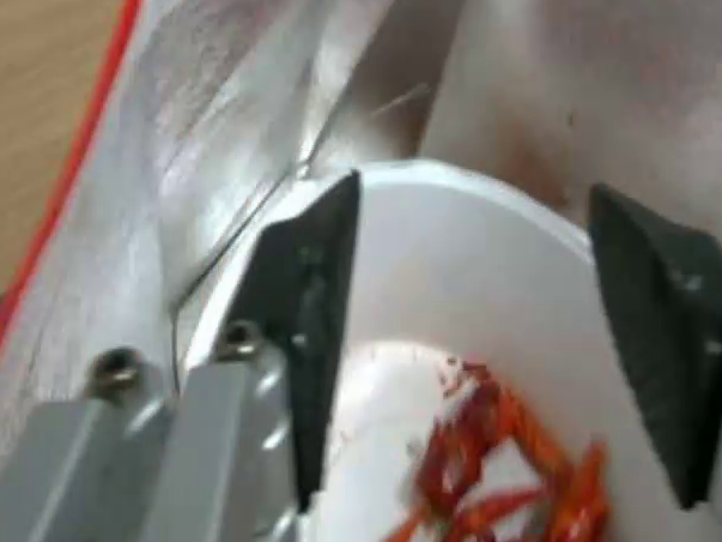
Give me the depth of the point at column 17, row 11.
18.8 in
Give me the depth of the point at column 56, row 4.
19.1 in
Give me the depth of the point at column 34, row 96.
17.5 in
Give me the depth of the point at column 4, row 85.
17.5 in
